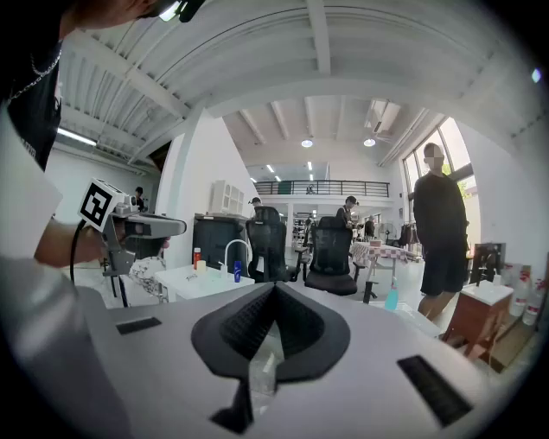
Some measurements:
Camera-to-point x=173, y=262 range in m?
1.15

Find the distance between point x=245, y=172 and the camera. Answer in m.
4.16

What's the distance to point x=262, y=114 from the camera position in m?
5.34

Work out how far point x=388, y=178 is from the camera's viewpoint. Answer in m.
5.44

I need to know: is point x=300, y=183 over 3.7 m from the camera? Answer yes or no.
Yes

Is the camera more than 4 m away from point x=335, y=185? Answer yes or no.
Yes

Distance, point x=388, y=178 to point x=366, y=200 in m?
1.87

what is distance of point x=366, y=200 to the camera
Answer in m.
5.80

